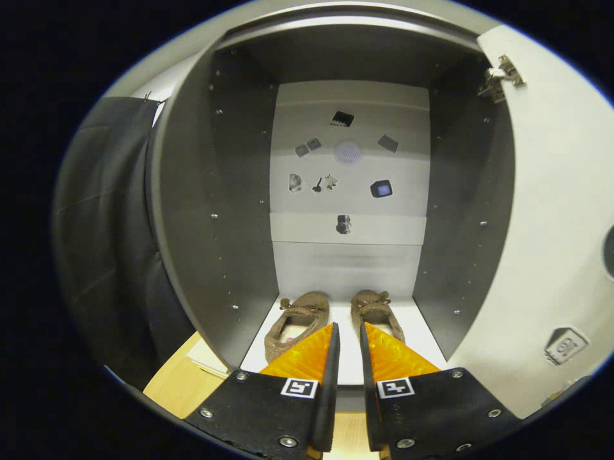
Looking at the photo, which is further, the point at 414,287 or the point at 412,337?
the point at 414,287

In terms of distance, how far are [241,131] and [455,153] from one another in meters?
0.353

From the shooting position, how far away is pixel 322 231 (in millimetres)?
449

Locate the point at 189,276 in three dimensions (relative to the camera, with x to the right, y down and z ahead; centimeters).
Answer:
(-14.0, 5.9, 21.1)

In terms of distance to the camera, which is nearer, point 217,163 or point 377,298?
point 217,163

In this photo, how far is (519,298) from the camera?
0.362ft

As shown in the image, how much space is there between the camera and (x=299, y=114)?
409mm

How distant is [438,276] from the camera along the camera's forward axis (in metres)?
0.316

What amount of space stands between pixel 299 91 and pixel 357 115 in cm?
16.1

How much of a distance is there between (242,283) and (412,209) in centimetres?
37.1

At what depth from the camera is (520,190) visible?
0.397 ft

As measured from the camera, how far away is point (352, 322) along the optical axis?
0.365 m

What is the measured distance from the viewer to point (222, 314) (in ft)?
0.861

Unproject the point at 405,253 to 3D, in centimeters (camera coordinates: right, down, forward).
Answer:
(21.5, 5.9, 42.2)

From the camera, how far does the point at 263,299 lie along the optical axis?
0.407 meters

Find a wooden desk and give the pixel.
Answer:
(174, 387)

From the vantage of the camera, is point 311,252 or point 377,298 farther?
point 311,252

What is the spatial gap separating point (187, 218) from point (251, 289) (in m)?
0.208
